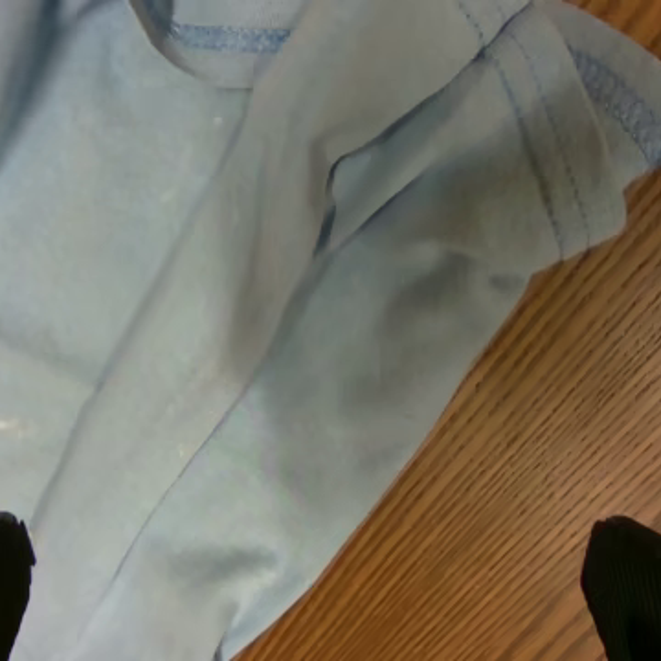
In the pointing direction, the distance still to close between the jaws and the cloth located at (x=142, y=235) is 4.4 inches.
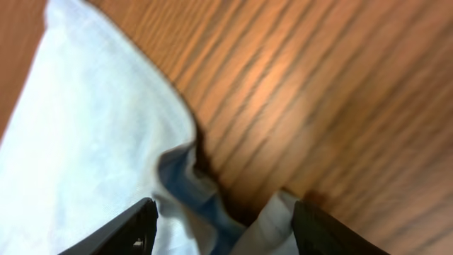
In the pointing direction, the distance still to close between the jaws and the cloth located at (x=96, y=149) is 2.6 inches.
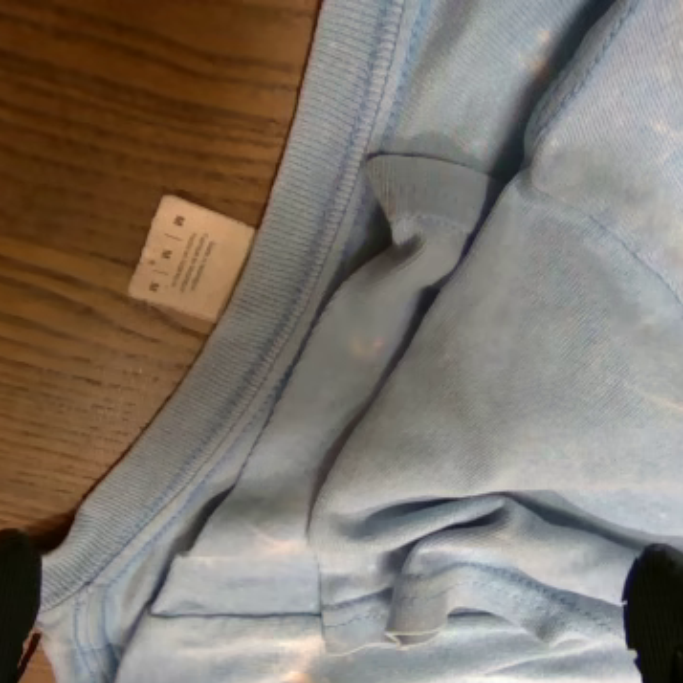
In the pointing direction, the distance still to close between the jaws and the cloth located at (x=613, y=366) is 2.3 inches.
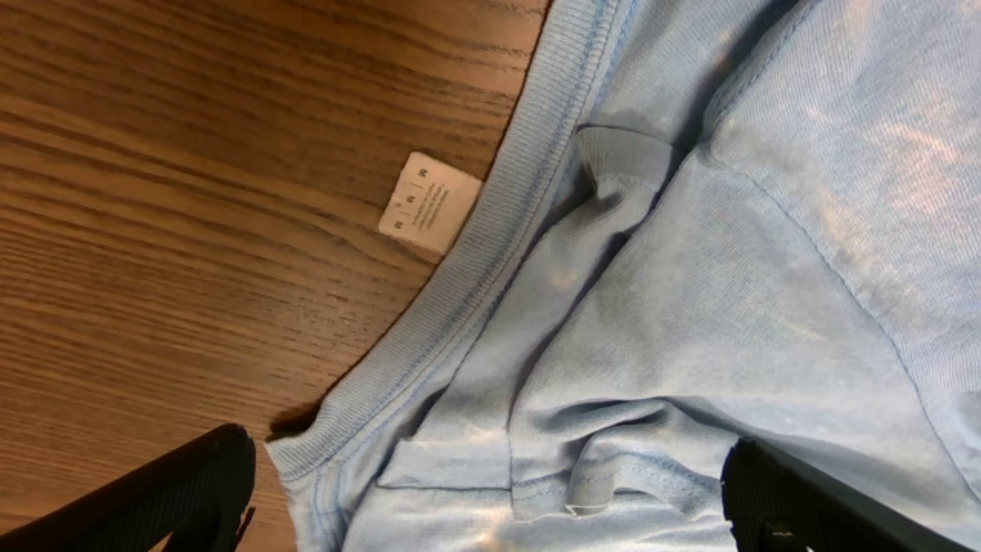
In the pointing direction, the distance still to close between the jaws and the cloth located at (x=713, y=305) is 2.3 inches.
